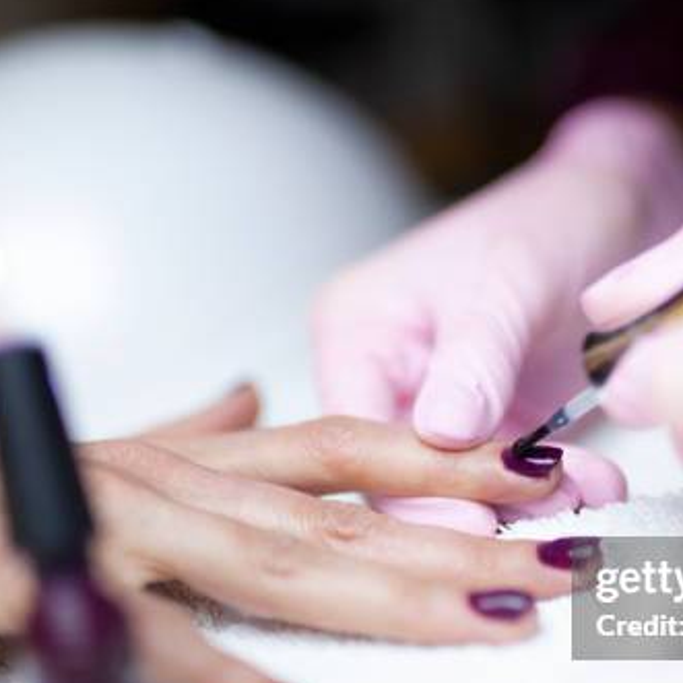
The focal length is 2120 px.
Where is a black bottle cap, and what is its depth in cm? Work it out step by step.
Location: (36, 461)
Edge pixels: (9, 347), (60, 566)
Apparent size = √((60 - 9)² + (566 - 347)²) = 225 px
True size ≈ 5.2 cm
Distance = focal length × true size / apparent size = 2120 × 5.2 / 225 = 49.0 cm
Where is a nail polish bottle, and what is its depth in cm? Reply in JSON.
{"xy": [67, 601], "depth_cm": 47.2}
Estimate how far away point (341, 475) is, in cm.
62.1
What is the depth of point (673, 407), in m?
0.516
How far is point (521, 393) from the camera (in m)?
0.648
